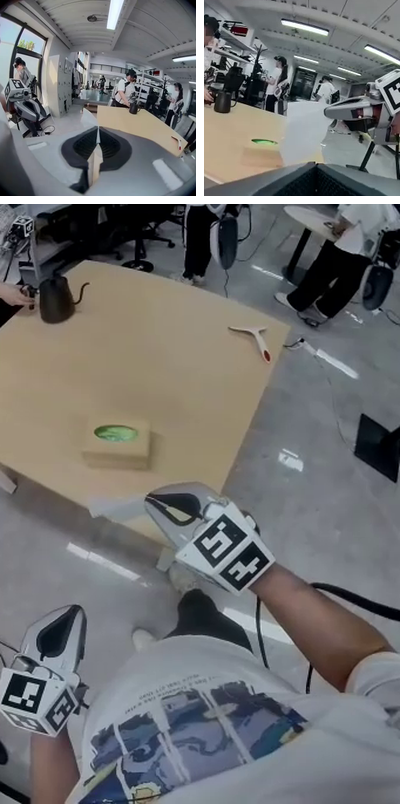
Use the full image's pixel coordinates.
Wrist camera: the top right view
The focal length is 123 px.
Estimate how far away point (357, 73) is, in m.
4.955
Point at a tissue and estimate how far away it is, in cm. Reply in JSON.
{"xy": [303, 134], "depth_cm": 28.0}
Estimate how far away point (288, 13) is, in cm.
262.4
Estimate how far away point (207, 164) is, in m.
0.335
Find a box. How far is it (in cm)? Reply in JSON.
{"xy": [262, 156], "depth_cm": 42.5}
